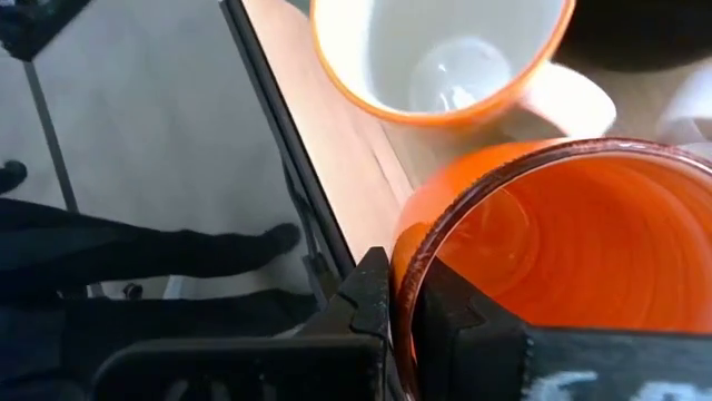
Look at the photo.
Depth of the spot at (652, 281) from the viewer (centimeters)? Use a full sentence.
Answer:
The distance between the camera and the spot at (652, 281) comes out to 11.3 centimeters.
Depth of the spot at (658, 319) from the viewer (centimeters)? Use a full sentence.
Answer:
The distance between the camera and the spot at (658, 319) comes out to 11.1 centimeters.
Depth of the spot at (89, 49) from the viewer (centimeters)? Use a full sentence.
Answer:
The distance between the camera and the spot at (89, 49) comes out to 158.6 centimeters.
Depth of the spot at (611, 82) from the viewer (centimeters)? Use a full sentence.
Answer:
The distance between the camera and the spot at (611, 82) comes out to 22.1 centimeters.
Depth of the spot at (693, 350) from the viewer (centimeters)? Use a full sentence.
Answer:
The distance between the camera and the spot at (693, 350) comes out to 3.6 centimeters.
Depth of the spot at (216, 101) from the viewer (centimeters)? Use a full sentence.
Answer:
The distance between the camera and the spot at (216, 101) comes out to 132.3 centimeters.
